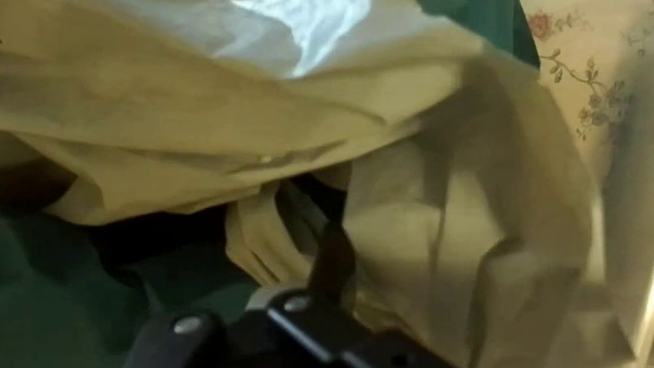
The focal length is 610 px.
**Question:** Please estimate how far the surface at column 171, row 214 lies from the surface at column 72, row 363. In cm, please.
**Answer:** 5.4

**Question:** Please estimate how far the surface at column 351, row 250 lies from the surface at column 246, row 90. In cm, please.
**Answer:** 4.4

**Question:** Please estimate how far the surface at column 435, row 194 lies from the surface at column 465, row 234. In cm, please.
**Answer:** 1.2

**Question:** Please tell me the depth of the surface at column 351, row 250 as seen from the camera. In cm, please.
**Answer:** 14.3

**Question:** How far does the camera sit from the surface at column 246, row 90? In cm, please.
**Answer:** 14.0

**Question:** 9 cm: is the surface at column 465, row 234 farther than that from the camera?
**Answer:** Yep

**Question:** For this image, determine the depth of the surface at column 72, row 363. In cm, please.
**Answer:** 20.6

**Question:** Pick the farther one: the surface at column 171, row 214 or the surface at column 421, row 112.
**Answer:** surface at column 171, row 214

